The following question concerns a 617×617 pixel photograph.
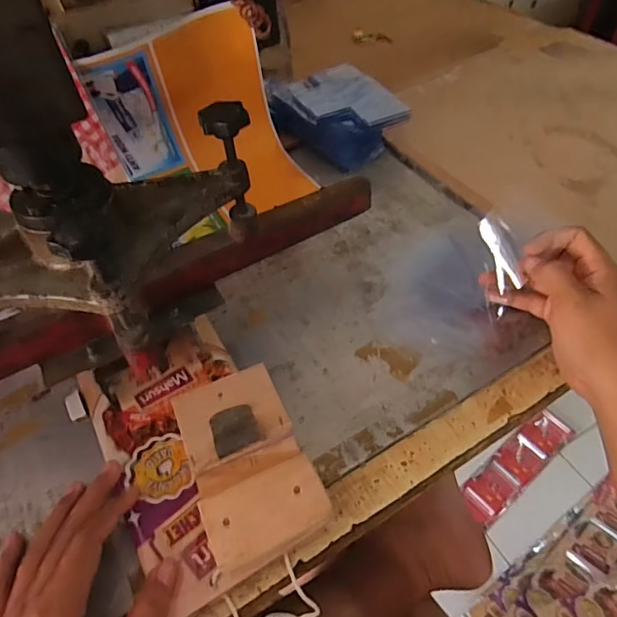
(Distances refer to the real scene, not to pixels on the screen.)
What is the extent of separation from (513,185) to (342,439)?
14.68 inches

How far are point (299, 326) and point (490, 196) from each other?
281 mm

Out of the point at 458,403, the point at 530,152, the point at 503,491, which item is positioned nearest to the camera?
the point at 458,403

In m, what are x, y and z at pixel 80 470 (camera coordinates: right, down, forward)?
(-0.176, 0.126, 0.374)

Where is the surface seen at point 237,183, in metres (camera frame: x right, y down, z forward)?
(-0.054, -0.096, 0.372)

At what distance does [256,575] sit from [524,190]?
482 millimetres

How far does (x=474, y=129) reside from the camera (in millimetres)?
649

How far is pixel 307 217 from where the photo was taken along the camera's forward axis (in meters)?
0.43

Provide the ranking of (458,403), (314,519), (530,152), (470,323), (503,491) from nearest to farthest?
(314,519) → (458,403) → (470,323) → (530,152) → (503,491)

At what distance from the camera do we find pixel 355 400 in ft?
1.31

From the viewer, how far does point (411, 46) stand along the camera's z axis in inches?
33.07

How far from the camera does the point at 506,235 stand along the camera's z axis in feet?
1.32

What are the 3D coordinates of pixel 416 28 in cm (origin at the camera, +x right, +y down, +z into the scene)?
(19.8, -51.2, 88.4)

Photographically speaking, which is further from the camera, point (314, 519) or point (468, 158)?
point (468, 158)

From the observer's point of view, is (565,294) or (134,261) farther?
(565,294)

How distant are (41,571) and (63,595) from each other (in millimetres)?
30

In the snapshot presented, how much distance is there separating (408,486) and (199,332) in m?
0.23

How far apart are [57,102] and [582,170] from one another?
0.55 m

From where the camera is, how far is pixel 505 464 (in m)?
1.25

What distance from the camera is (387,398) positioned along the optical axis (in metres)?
0.40

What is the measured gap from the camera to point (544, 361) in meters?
0.42

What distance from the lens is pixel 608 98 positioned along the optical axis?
0.65 meters

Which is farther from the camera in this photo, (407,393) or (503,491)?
(503,491)
